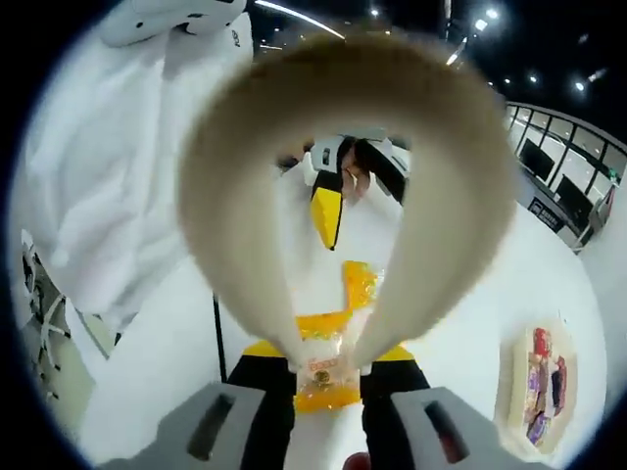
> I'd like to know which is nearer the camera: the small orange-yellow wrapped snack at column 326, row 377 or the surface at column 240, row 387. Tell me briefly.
The surface at column 240, row 387, it seems.
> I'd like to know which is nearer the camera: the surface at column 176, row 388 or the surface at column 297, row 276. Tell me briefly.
The surface at column 176, row 388, it seems.
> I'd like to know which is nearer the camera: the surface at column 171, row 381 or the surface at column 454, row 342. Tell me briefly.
The surface at column 171, row 381, it seems.
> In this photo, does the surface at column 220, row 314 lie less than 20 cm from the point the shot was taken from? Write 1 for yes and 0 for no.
1
